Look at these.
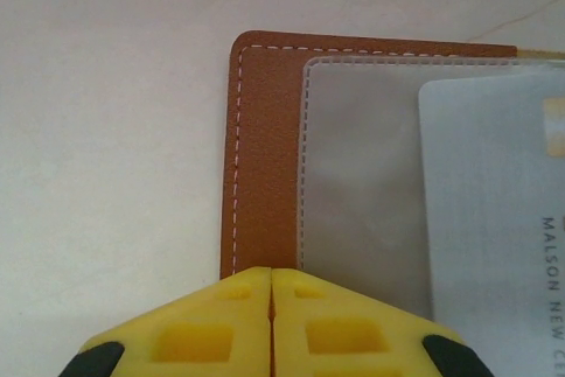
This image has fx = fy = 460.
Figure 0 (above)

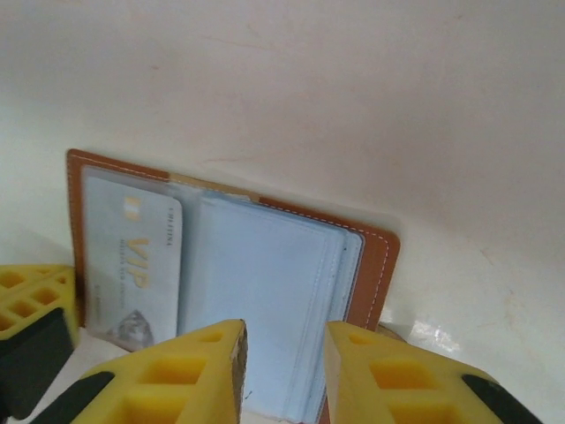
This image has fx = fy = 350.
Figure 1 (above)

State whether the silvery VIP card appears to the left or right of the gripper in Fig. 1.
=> Left
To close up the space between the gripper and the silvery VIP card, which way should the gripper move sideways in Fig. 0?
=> Right
